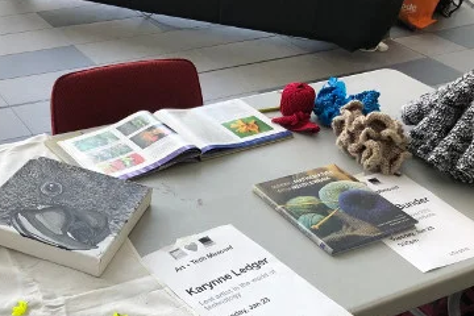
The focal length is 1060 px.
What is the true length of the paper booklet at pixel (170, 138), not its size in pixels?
0.49 m
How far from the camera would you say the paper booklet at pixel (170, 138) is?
2.27 m
